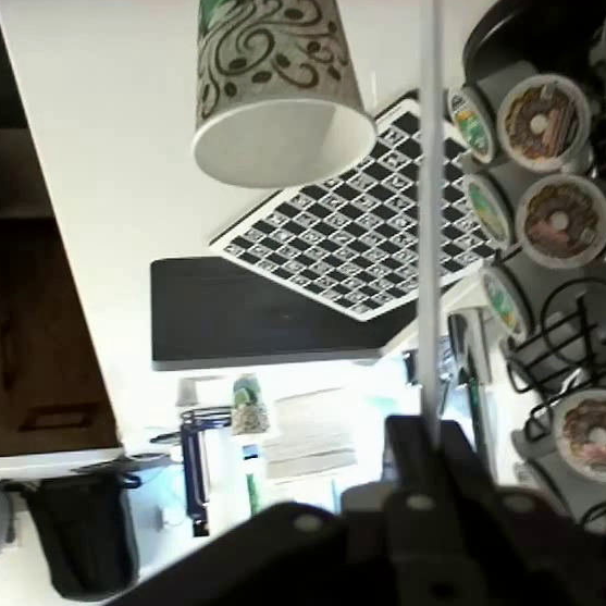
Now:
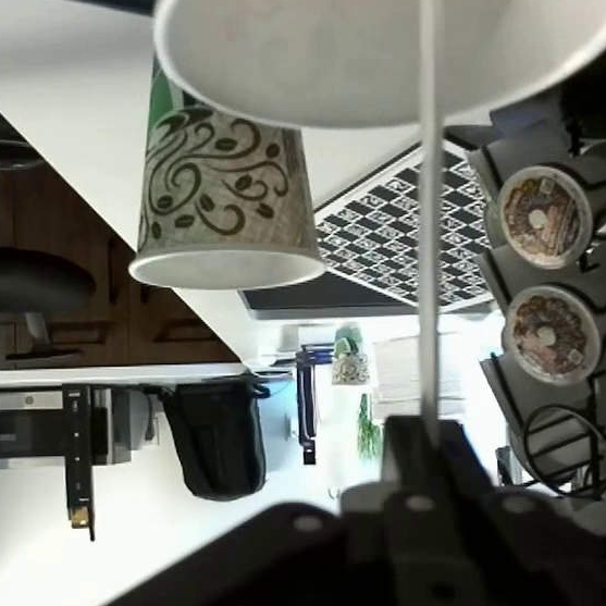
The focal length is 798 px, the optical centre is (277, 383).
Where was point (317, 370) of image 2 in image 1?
[206, 434]
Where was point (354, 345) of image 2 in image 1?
[253, 395]
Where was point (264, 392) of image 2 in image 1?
[135, 481]
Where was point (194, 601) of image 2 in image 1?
on the gripper
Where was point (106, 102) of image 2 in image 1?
[116, 36]
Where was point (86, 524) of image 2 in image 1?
out of view
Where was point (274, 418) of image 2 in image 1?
[145, 509]
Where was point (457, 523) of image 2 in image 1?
on the gripper
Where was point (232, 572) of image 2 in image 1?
on the gripper
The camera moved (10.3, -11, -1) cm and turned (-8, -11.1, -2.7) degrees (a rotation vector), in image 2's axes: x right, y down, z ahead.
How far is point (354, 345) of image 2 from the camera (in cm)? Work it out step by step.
Match in image 1: (253, 395)
Lens distortion: small
Corrected for the turn = (253, 395) rotated by (8, 11.1, 2.7) degrees = (412, 285)
Shift in y = 285 − 345 = -60 px
Pixels from centre = 285 − 383 = -98 px
Depth = (focal length × move down − pixels from centre × move ahead) / shift = (798 × (-11) − (-98) × (-1)) / (-60) = (-8778 − 98) / (-60) = -8876 / (-60) = 147.9 cm
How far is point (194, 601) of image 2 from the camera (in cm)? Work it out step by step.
Match in image 1: it moves with the camera, so can't triangulate
Depth ≈ 10.1 cm
